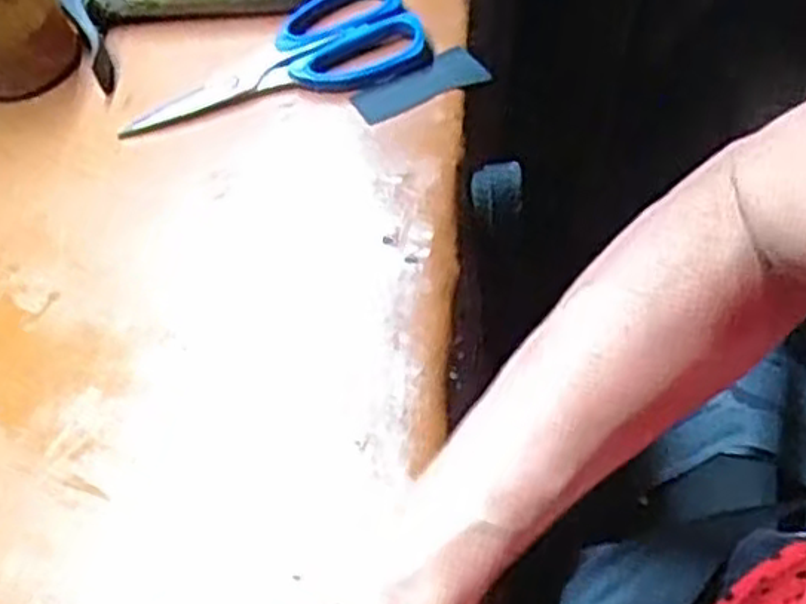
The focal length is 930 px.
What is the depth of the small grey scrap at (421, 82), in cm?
51.8
